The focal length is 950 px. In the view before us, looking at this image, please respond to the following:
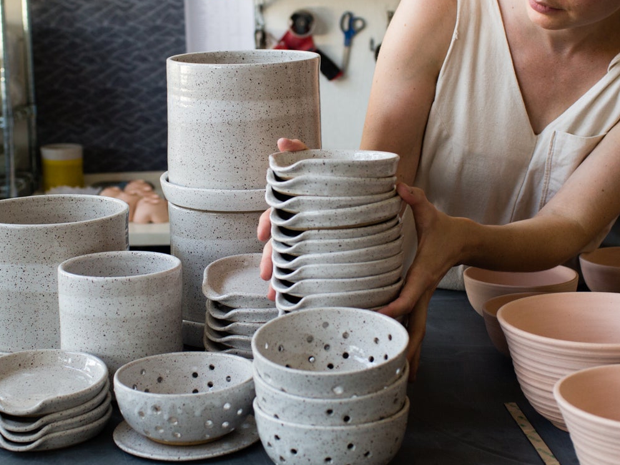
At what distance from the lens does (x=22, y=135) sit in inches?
149

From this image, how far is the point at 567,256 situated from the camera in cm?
164

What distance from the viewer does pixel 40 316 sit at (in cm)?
139

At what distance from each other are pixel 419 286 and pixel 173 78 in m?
0.50

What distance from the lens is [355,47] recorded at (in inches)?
147

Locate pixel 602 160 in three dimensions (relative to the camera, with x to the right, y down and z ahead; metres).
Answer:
(0.53, -0.13, 1.71)

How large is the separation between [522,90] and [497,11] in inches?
6.3

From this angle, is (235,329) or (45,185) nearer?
(235,329)

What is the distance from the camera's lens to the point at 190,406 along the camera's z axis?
1157 mm

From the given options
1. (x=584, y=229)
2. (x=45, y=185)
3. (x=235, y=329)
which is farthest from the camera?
(x=45, y=185)

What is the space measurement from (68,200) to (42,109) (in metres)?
2.33

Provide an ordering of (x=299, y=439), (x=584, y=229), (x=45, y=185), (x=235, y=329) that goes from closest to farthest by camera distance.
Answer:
(x=299, y=439), (x=235, y=329), (x=584, y=229), (x=45, y=185)

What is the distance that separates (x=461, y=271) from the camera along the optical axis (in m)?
1.88

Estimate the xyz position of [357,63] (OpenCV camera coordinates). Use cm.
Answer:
(19, -68, 375)

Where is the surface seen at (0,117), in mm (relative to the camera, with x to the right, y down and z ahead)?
(-1125, -419, 3407)

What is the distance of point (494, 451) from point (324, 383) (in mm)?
281

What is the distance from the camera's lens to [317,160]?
1.17 m

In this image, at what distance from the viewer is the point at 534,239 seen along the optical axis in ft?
5.19

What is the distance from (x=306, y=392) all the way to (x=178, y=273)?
0.36 m

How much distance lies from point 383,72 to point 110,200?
588 millimetres

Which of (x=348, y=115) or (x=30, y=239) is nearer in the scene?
(x=30, y=239)

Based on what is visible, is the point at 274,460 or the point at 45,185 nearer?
the point at 274,460

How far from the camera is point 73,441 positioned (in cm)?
120
